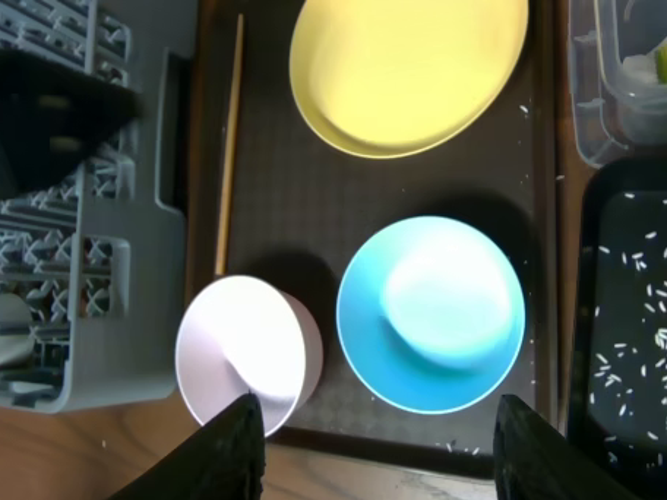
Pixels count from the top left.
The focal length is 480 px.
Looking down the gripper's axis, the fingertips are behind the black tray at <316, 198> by 30.0 centimeters.
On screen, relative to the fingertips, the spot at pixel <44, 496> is lower.
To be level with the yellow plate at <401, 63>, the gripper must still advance 32.0 centimeters.
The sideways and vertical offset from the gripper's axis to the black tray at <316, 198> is 4.8 centimeters to the left and 4.2 centimeters down.
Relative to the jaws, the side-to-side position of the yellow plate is 1.9 centimeters to the right.
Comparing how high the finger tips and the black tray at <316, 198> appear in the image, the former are lower.
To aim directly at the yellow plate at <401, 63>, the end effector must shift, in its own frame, up.
